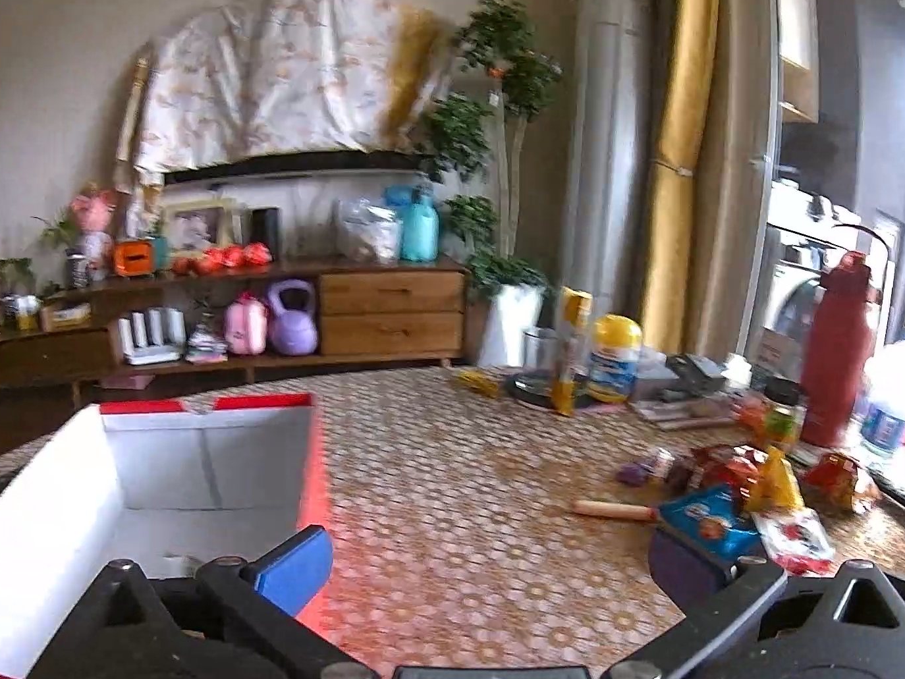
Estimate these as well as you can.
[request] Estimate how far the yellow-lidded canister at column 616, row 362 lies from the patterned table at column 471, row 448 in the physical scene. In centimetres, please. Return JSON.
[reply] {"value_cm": 22.3}
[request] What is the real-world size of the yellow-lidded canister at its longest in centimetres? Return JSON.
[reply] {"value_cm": 11.3}
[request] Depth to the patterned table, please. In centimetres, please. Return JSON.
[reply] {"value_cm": 51.5}
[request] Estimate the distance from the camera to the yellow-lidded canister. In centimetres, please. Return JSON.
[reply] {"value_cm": 60.7}
